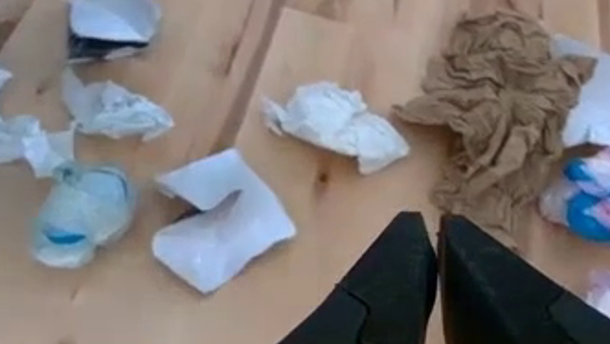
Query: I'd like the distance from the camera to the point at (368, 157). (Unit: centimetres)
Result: 31.6 centimetres.
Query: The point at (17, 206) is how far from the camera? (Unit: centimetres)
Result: 29.6 centimetres.
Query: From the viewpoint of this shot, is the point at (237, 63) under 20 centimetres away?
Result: No.
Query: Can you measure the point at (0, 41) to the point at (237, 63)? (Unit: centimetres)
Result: 12.4 centimetres.
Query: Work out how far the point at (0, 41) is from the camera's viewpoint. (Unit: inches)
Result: 13.3 inches.
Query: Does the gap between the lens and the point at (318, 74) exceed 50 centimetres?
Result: No.
